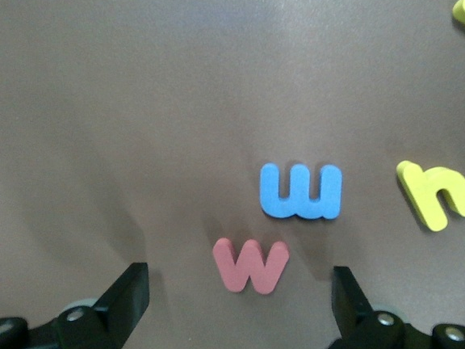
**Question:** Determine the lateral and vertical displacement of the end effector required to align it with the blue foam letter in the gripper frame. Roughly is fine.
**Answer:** Right by 3 cm, up by 5 cm.

